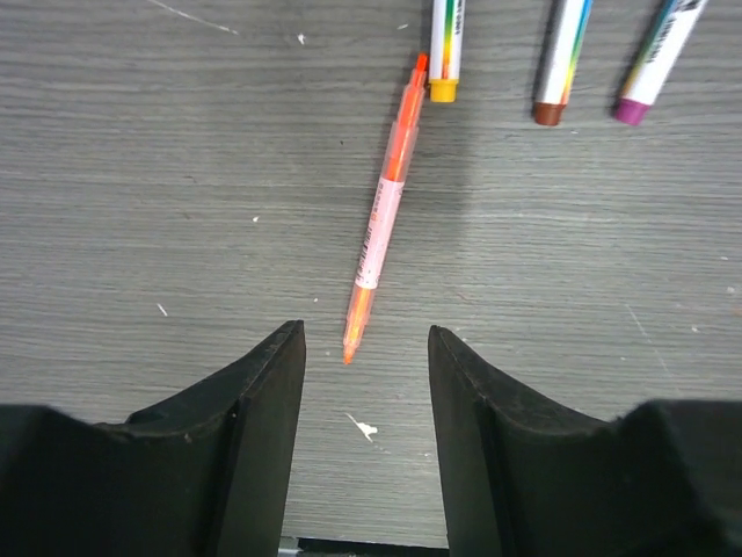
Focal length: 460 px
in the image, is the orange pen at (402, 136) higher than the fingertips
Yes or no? yes
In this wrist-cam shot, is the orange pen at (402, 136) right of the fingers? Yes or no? yes
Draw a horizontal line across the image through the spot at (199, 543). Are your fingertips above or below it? above
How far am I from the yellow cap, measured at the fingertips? 8.9 centimetres
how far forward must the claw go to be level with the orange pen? 6.7 centimetres
